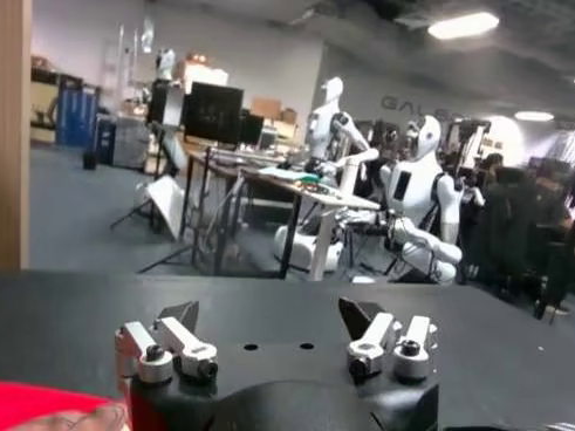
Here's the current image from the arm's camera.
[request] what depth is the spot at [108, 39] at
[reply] 6.29 m
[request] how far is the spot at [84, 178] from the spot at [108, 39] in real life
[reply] 3.04 m
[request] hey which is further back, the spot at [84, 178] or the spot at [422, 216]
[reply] the spot at [84, 178]
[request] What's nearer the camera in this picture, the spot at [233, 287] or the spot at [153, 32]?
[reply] the spot at [233, 287]
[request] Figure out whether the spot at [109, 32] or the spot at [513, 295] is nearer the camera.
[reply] the spot at [513, 295]
